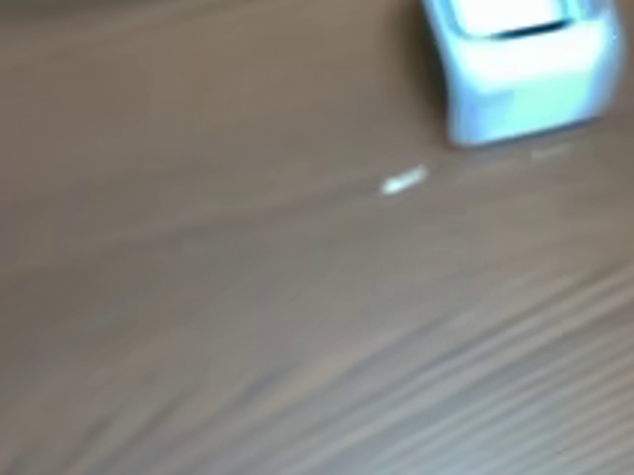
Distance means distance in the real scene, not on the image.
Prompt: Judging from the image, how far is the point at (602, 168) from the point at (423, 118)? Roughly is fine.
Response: 11 cm

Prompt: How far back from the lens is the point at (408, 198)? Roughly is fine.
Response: 54 cm

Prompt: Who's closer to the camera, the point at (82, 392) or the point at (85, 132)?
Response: the point at (82, 392)

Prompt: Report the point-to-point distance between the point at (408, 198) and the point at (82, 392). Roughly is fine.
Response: 19 cm

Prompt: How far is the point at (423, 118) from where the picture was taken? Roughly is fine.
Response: 57 cm

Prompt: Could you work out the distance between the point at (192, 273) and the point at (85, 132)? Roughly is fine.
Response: 11 cm

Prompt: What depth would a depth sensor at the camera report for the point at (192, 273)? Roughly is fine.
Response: 52 cm

